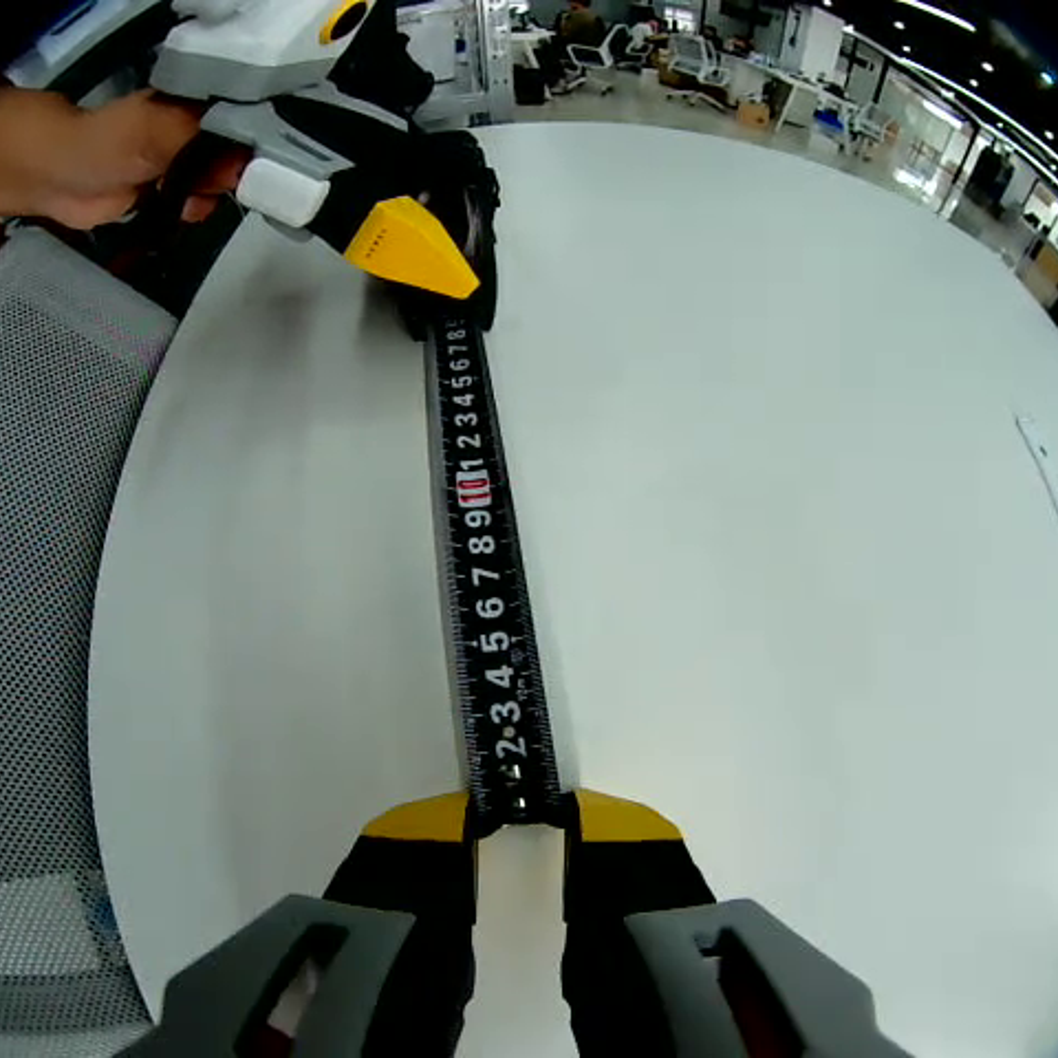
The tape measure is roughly 0.022 metres across.
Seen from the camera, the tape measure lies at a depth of 0.120 metres.
